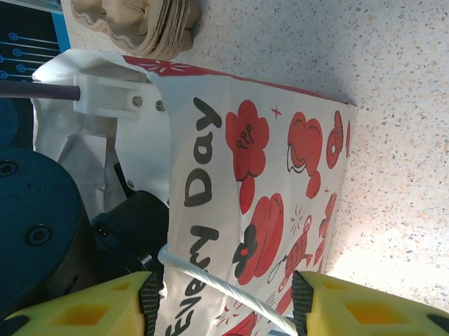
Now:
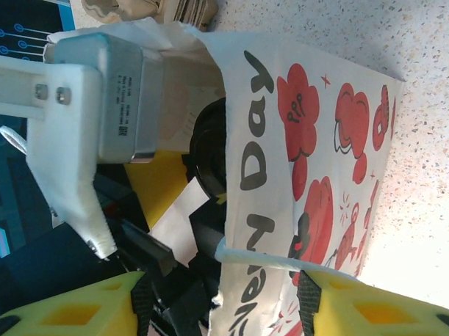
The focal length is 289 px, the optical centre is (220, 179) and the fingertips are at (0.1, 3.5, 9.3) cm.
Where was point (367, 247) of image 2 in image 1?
[327, 254]
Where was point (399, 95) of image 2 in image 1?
[353, 118]
